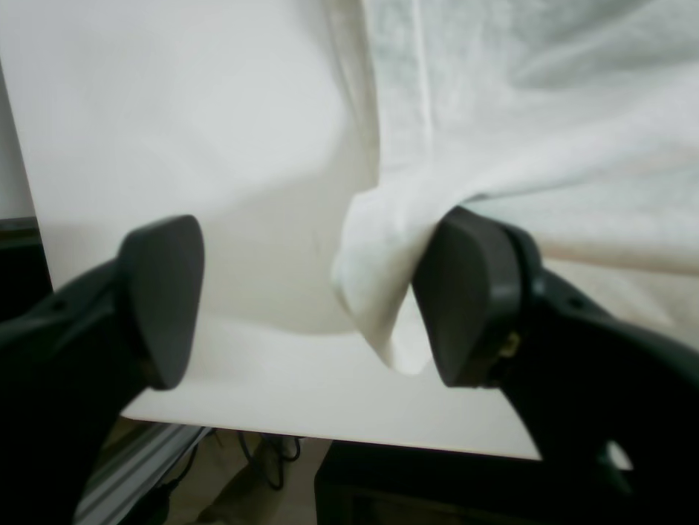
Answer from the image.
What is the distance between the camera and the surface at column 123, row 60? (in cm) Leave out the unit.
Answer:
22.3
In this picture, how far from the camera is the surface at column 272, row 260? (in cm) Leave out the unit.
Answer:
21.6
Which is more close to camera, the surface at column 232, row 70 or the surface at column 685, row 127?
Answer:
surface at column 685, row 127
